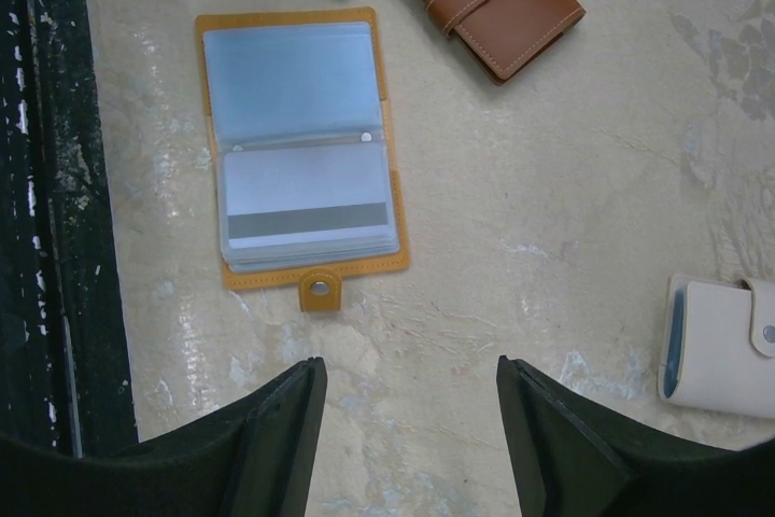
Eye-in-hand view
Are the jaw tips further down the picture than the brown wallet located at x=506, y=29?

yes

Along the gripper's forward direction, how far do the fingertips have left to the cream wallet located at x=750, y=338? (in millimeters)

about 84 millimeters

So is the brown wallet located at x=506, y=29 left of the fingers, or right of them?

right

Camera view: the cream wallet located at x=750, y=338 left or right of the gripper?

right

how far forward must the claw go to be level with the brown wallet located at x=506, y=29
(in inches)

about 8.3 inches

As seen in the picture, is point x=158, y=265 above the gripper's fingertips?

yes

